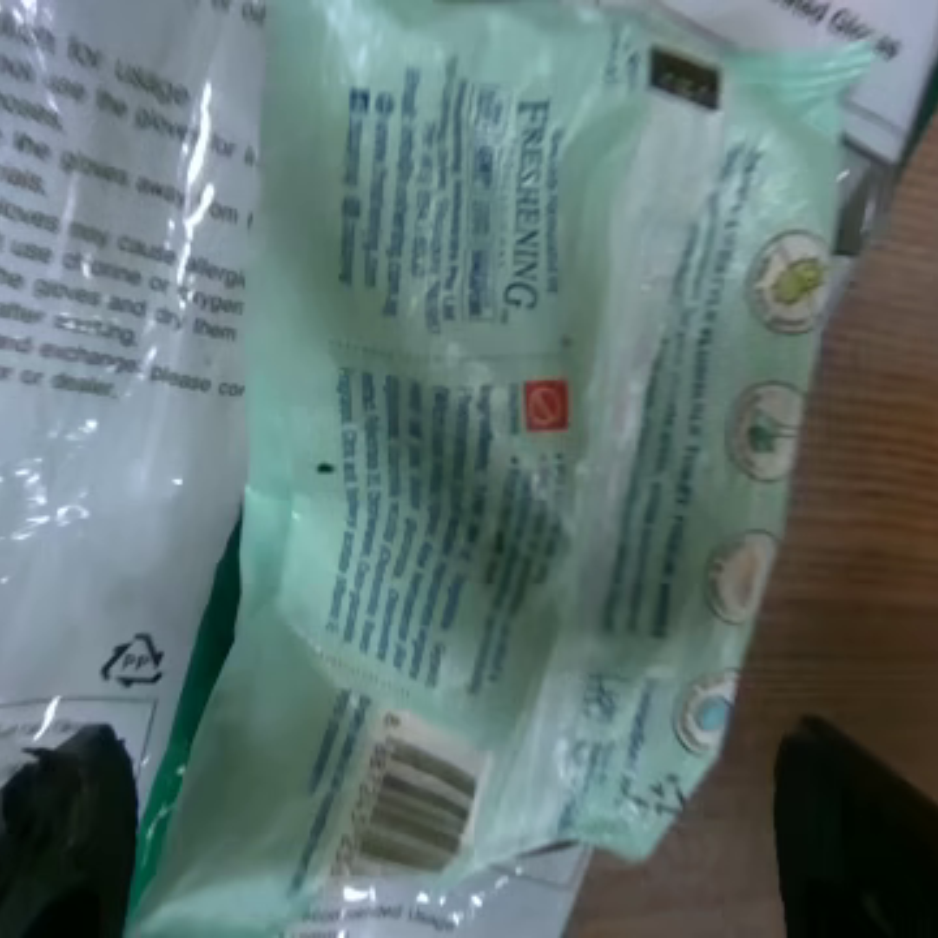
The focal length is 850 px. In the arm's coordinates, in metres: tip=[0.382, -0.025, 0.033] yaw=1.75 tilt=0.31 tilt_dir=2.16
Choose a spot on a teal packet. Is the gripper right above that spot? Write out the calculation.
Teal packet: at (553, 204)
Spot straight below the gripper: (449, 721)
Gap right in the picture ≈ 0.011 m
Gap up in the picture ≈ 0.061 m
Picture right, in the arm's axes = (cos(yaw), sin(yaw)) = (cos(1.75), sin(1.75)) = (-0.178, 0.984)
Picture up, in the arm's axes = (-sin(yaw), cos(yaw)) = (-0.984, -0.178)
Move = gap right * picture right + gap up * picture up = 0.011 * (-0.178, 0.984) + 0.061 * (-0.984, -0.178) = (-0.062, 0.000) m
Goal = tip + move = (0.382, -0.025) + (-0.062, 0.000) = (0.320, -0.025) m
Length of the move = sqrt((-0.062)^2 + 0.000^2) = 0.062 m
Lined up (within 0.02 m)? 0.062 >= 0.02, so no
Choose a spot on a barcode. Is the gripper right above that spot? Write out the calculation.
Barcode: at (418, 793)
Spot straight below the gripper: (449, 721)
Gap right in the picture ≈ -0.005 m
Gap up in the picture ≈ -0.008 m
Picture right, in the arm's axes = (cos(yaw), sin(yaw)) = (cos(1.75), sin(1.75)) = (-0.178, 0.984)
Picture up, in the arm's axes = (-sin(yaw), cos(yaw)) = (-0.984, -0.178)
Move = gap right * picture right + gap up * picture up = -0.005 * (-0.178, 0.984) + (-0.008) * (-0.984, -0.178) = (0.009, -0.003) m
Goal = tip + move = (0.382, -0.025) + (0.009, -0.003) = (0.391, -0.028) m
Length of the move = sqrt(0.009^2 + (-0.003)^2) = 0.009 m
Lined up (within 0.02 m)? 0.009 < 0.02, so yes
